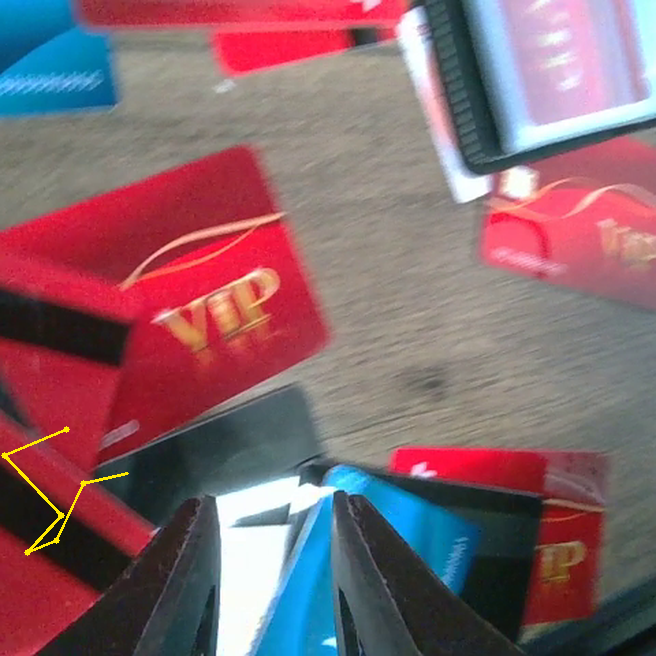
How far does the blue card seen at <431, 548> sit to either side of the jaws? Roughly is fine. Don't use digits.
right forty-three millimetres
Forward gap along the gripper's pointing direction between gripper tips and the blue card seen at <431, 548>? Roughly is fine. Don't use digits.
thirty-seven millimetres
